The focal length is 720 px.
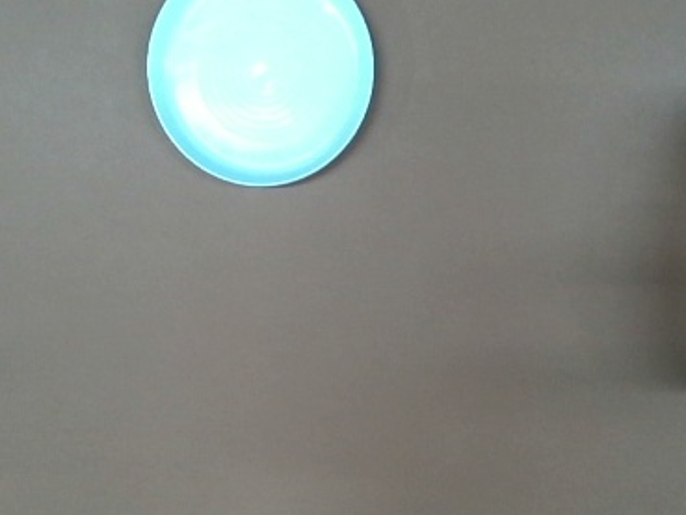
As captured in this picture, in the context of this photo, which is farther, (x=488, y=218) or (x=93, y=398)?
(x=93, y=398)

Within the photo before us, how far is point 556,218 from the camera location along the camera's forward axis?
0.61m

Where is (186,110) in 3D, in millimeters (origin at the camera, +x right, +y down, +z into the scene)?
(-130, -121, 610)

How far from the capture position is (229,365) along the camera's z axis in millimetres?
641

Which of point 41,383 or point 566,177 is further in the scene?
point 41,383

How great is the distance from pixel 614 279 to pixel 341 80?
285mm

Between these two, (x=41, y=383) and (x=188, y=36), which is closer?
(x=188, y=36)

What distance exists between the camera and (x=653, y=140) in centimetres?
59.7

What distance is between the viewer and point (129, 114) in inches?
24.45

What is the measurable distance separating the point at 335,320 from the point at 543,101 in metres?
0.25

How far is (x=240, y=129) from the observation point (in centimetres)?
61.2

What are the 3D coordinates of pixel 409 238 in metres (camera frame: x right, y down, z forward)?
(0.057, -0.015, 0.619)

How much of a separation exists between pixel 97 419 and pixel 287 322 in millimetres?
200

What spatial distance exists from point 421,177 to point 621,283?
0.636 ft

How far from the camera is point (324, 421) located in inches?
25.25

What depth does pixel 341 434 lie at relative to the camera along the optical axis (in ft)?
2.11

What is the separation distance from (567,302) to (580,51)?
207mm

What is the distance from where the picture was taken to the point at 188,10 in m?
0.60

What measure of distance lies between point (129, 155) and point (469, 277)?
0.31 m

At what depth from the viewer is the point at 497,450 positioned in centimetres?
63.5

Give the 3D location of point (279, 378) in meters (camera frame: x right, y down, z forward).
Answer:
(-0.056, 0.108, 0.639)
